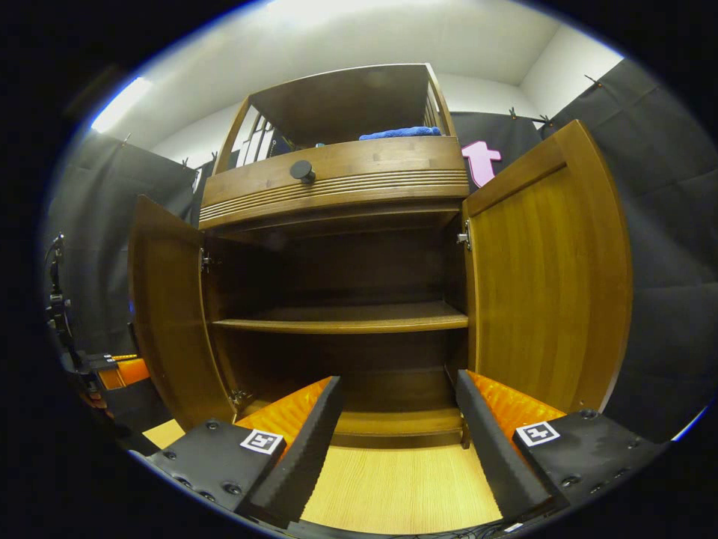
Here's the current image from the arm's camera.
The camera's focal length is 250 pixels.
### What's the as-the-crow-flies distance from the point at (452, 415) to the point at (275, 275)? Use centimetres. Number only.
73.6

### Is the point at (278, 440) nearer to the camera than the point at (431, 370), or the other way round?
point at (278, 440)

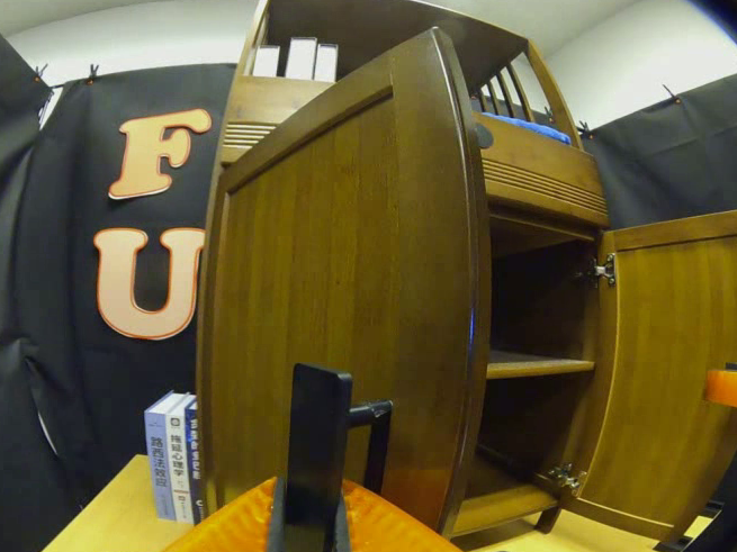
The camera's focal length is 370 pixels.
### What's the as-the-crow-flies distance from the point at (73, 309) to the point at (434, 501)? Use centimetres. Number only.
98.7

### Is the point at (300, 174) nearer to the camera than the point at (73, 309), or the other way round?
point at (300, 174)

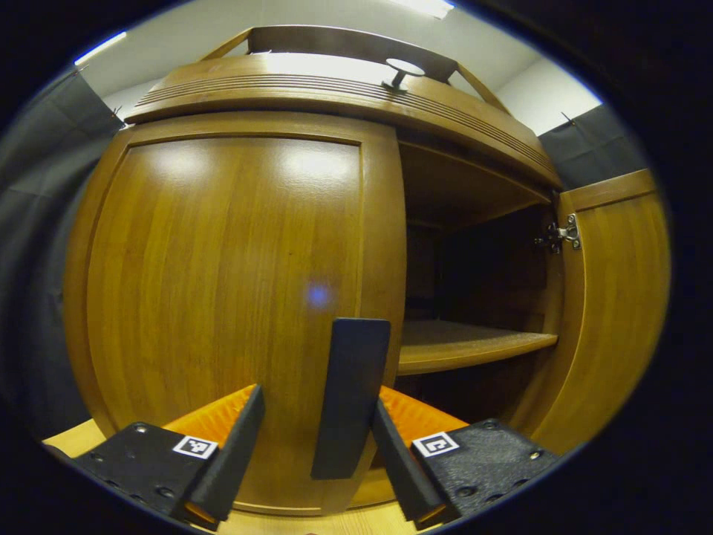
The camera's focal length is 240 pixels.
### What's the as-the-crow-flies distance from the point at (218, 387) to the point at (270, 200)? Use centimetres. Number only.
14.7

### Is the point at (386, 174) nearer to the camera than the point at (500, 283), or the other way round?
point at (386, 174)

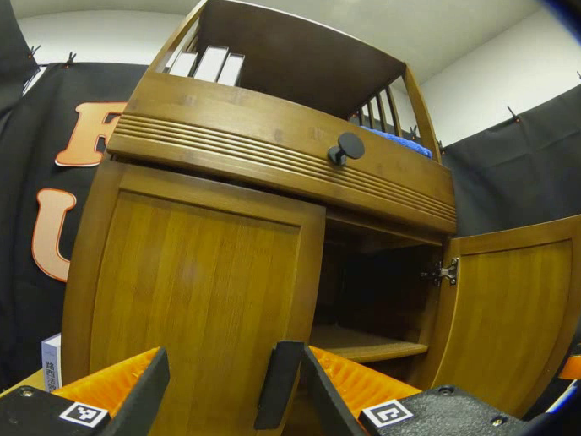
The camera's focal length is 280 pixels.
### What's the as-the-crow-flies distance from the point at (173, 49) to the point at (138, 318)? Use centimetres. Number only.
49.3

